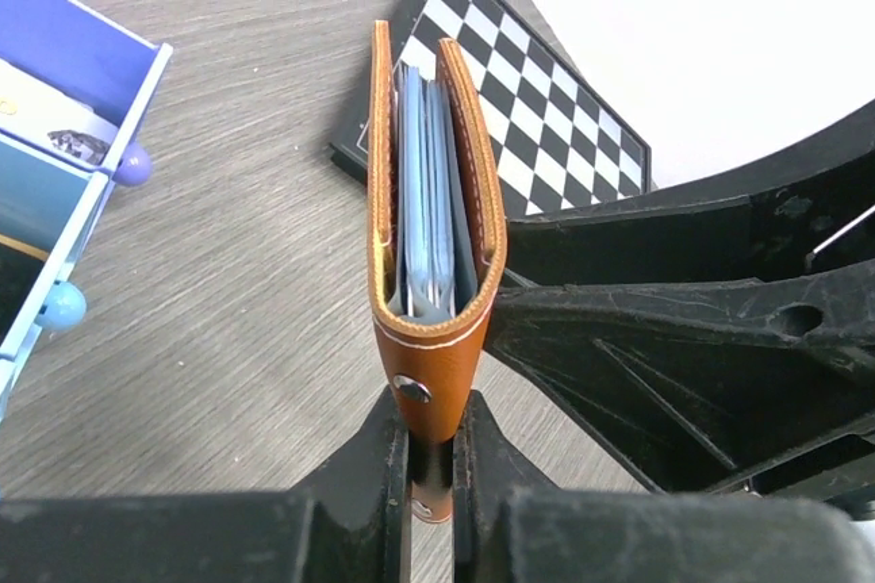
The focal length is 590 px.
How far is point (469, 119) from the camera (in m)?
0.102
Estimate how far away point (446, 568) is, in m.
0.330
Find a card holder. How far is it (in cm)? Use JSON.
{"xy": [437, 229], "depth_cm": 9.1}
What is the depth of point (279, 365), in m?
0.311
